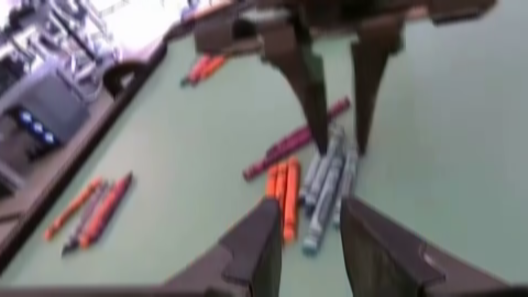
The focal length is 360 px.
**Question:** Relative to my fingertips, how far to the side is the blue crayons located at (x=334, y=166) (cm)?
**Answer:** Right 3.5 cm.

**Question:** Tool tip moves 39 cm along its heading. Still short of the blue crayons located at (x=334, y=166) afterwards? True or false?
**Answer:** False.

